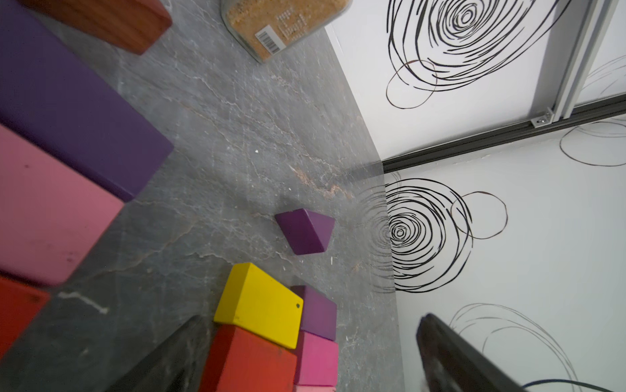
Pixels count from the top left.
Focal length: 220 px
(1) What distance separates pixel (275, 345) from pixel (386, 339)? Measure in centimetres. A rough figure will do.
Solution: 32 cm.
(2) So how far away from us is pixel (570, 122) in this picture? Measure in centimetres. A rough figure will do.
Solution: 54 cm.
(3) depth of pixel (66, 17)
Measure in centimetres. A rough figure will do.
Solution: 8 cm.
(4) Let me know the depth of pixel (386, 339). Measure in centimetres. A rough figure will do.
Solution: 38 cm.
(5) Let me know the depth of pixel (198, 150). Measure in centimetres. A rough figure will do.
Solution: 13 cm.
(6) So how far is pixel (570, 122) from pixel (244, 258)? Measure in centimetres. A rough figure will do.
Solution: 80 cm.
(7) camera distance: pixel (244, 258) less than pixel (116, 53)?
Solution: No.
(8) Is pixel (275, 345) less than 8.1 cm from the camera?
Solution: No.
